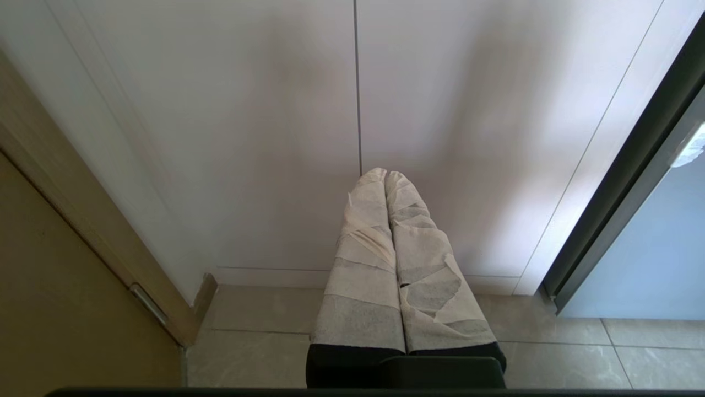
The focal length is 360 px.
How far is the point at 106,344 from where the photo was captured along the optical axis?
0.679 m

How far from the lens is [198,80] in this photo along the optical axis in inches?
25.81

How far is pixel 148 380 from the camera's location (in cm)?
81.6

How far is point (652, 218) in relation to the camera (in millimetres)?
735

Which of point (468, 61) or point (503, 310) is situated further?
point (503, 310)

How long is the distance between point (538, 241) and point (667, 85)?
434mm

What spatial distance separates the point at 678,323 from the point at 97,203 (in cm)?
148.7

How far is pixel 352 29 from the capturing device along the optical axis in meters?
0.577

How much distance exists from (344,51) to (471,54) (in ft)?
0.696

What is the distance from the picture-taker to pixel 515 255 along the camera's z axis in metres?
0.976

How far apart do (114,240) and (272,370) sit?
0.540 meters

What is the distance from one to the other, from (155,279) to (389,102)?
68.1 cm

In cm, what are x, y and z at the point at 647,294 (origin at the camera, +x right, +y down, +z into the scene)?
(77.7, 23.9, 93.6)

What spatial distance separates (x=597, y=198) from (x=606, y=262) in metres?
0.157

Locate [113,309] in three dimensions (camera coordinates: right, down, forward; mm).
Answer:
(-483, 213, 712)

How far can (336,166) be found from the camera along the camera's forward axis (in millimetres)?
790

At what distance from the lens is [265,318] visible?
109.7 cm

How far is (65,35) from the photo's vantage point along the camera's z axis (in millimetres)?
598

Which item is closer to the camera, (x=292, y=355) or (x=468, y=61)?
(x=468, y=61)

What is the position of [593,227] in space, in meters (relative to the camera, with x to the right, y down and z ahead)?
(0.580, 0.059, 0.860)

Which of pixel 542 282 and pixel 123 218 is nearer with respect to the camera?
pixel 123 218
